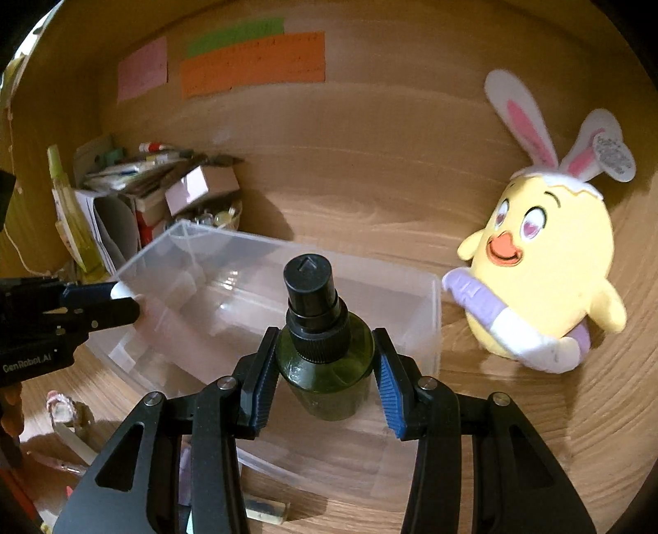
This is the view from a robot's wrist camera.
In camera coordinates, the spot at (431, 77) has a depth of 18 cm.
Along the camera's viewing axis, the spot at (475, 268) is 20 cm out.
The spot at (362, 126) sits 24 cm from the camera.
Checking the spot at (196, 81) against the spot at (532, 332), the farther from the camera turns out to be the spot at (196, 81).
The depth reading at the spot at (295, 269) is 8 cm.
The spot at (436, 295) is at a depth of 17 cm.
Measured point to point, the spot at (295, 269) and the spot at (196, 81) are 34 cm apart.
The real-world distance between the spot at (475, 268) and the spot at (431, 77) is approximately 20 cm.
